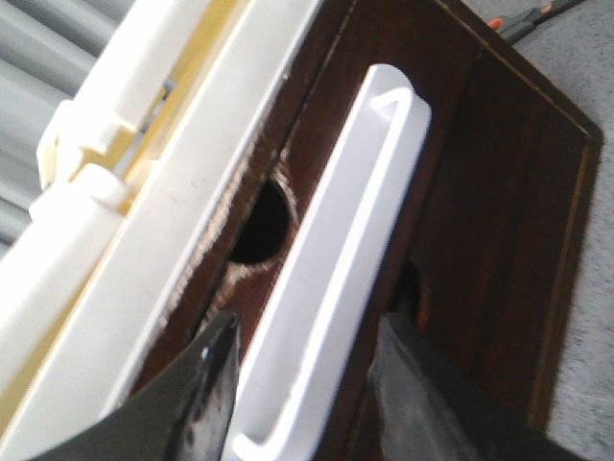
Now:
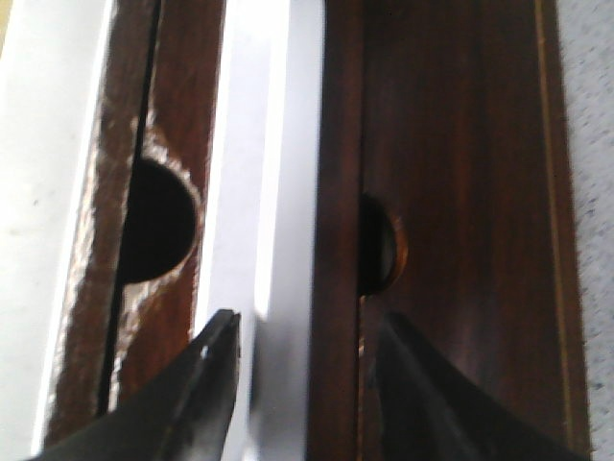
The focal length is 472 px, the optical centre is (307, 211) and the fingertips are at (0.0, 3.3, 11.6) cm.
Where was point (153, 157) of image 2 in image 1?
[277, 180]
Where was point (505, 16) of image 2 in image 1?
[554, 165]
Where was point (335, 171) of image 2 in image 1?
[395, 237]
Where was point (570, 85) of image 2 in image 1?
[590, 235]
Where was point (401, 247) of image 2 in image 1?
[425, 313]
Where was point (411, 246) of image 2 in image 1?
[432, 314]
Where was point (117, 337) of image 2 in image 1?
[214, 296]
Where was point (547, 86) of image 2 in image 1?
[572, 229]
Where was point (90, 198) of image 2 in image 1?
[230, 194]
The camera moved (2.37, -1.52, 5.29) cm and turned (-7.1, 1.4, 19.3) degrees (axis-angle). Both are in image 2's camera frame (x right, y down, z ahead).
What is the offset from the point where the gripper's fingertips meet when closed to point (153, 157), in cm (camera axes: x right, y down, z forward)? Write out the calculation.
Same point in image 1: (277, 180)
Lens distortion: small
Without the rotation = (277, 180) rotated by (7.1, -1.4, -19.3) degrees = (247, 135)
Shift in x = 247 - 153 = 94 px
Pixels from centre = 247 - 307 = -60 px
Depth = (focal length * move right - pixels from centre * move ahead) / shift = (472 * 2.37 - (-60) * 5.29) / 94 = (1118.64 - (-317.4)) / 94 = 1436.04 / 94 = 15.3 cm
Right of the camera = (x - centre x) * depth / focal length = (153 - 307) * 15.3 / 472 = -5.0 cm
Down from the camera = (y - centre y) * depth / focal length = (157 - 211) * 15.3 / 472 = -1.8 cm
From the fingertips = (right, down, depth) - fingertips = (-5.0, -1.8, 15.3) - (0.0, 3.3, 11.6) = (-5.0, -5.1, 3.7) cm
Is that point where the fingertips would close? no
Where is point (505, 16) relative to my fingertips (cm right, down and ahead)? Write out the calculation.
Same point in image 1: (554, 165)
Lens distortion: small
Without the rotation = (554, 165) rotated by (7.1, -1.4, -19.3) degrees = (508, 27)
Shift in y = 27 - 16 = 11 px
Pixels from centre = 27 - 211 = -184 px
Depth = (focal length * move down - pixels from centre * move ahead) / shift = (472 * (-1.52) - (-184) * 5.29) / 11 = (-717.44 - (-973.36)) / 11 = 255.92 / 11 = 23.3 cm
Right of the camera: about 9.6 cm
Down from the camera: about -9.5 cm
From the fingertips = (right, down, depth) - fingertips = (9.6, -9.5, 23.3) - (0.0, 3.3, 11.6) = (9.6, -12.8, 11.7) cm
Is that point where the fingertips would close? no
